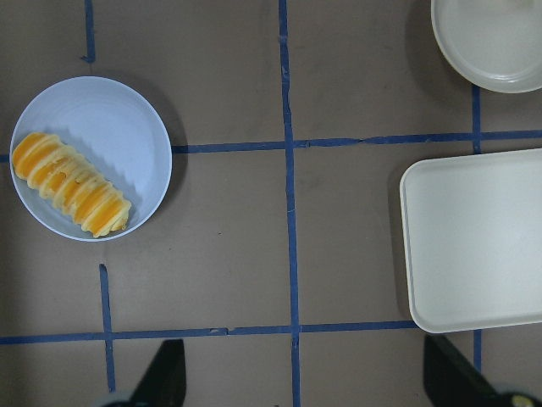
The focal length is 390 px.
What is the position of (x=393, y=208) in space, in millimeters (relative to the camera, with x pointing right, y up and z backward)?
(154, -6, -505)

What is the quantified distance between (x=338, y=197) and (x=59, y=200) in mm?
338

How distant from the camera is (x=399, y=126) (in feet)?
1.636

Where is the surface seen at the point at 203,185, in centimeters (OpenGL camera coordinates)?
(-8.9, 2.3, -50.6)

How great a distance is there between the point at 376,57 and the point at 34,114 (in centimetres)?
42.9

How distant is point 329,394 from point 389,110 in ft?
1.240

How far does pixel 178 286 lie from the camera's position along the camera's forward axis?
0.514 metres

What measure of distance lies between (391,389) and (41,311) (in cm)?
47.3

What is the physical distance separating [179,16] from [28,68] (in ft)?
0.672

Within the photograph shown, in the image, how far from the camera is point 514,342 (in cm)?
51.4

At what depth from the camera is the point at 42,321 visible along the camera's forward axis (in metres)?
0.518

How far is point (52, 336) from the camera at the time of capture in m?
0.519

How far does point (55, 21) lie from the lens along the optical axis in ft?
1.624

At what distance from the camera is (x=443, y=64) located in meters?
0.494

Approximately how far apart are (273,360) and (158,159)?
0.985 feet

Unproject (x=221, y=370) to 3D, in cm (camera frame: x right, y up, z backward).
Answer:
(-6.8, -22.1, -52.0)

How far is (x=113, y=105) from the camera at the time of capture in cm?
49.4

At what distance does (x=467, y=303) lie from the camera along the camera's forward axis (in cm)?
50.9
